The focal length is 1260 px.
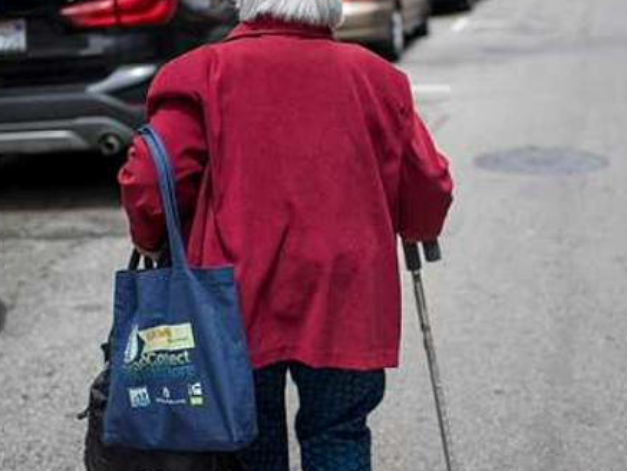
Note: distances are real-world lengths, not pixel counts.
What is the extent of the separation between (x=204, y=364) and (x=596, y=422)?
7.00ft

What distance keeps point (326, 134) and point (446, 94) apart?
910 cm

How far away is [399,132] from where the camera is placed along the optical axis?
3011 millimetres

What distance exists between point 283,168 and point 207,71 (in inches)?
11.2

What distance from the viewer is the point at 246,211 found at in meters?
2.88

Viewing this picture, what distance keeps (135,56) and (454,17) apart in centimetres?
1309

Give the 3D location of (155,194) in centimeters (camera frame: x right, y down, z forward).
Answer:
(-36, -9, 287)

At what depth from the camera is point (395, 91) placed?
298 cm

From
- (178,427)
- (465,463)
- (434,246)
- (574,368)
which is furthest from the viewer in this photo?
(574,368)

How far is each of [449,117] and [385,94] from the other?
25.2ft

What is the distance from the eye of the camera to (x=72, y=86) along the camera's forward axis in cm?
721

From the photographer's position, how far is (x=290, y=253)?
2895 mm

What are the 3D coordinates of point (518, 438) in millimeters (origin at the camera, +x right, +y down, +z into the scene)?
(715, 706, 4394)

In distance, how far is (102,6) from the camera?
711cm

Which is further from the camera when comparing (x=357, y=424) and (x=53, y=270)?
(x=53, y=270)

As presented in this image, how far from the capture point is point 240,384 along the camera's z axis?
9.26 ft

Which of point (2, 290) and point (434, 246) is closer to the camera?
point (434, 246)

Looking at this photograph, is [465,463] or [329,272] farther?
[465,463]

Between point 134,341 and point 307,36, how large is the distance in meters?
0.81

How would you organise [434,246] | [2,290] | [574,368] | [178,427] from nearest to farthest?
[178,427] < [434,246] < [574,368] < [2,290]

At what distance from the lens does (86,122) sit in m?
7.19

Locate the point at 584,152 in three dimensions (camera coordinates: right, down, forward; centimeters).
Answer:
(195, -59, 896)

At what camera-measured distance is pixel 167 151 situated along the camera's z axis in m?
2.87
